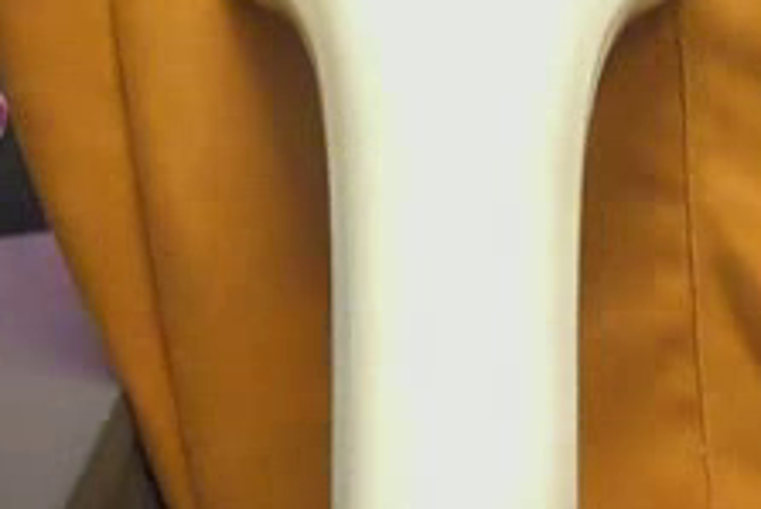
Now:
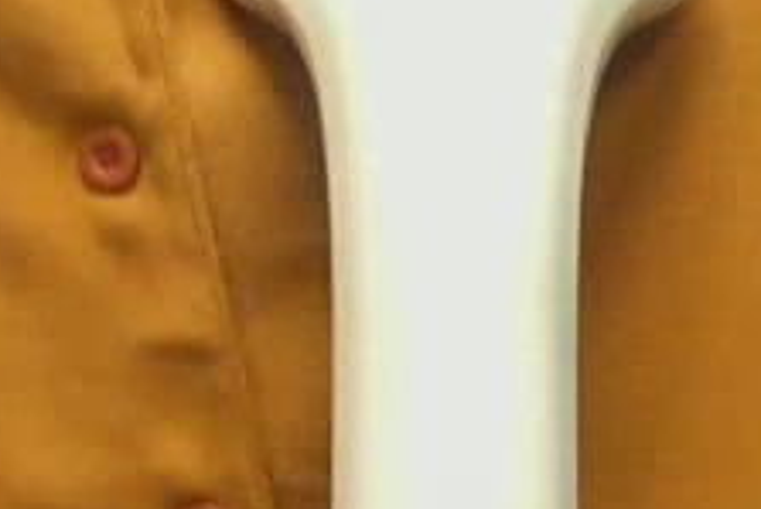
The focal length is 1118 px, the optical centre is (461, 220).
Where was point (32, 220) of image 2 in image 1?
out of view
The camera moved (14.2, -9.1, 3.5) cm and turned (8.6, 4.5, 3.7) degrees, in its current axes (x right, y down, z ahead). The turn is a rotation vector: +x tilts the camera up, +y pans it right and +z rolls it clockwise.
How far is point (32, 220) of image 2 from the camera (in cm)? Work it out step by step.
Same point in image 1: out of view, so can't triangulate
Depth: about 24.8 cm
